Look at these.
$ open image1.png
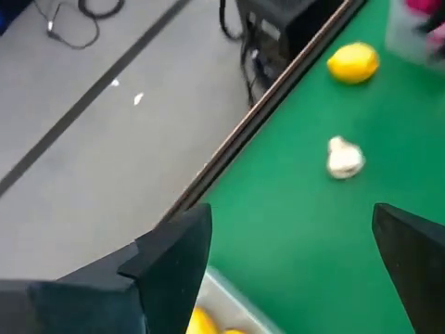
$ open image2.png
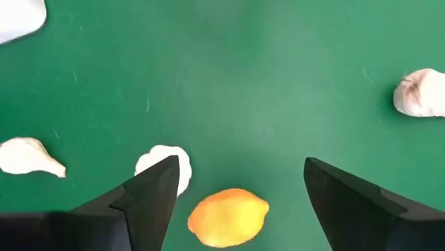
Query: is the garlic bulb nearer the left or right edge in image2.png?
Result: Right.
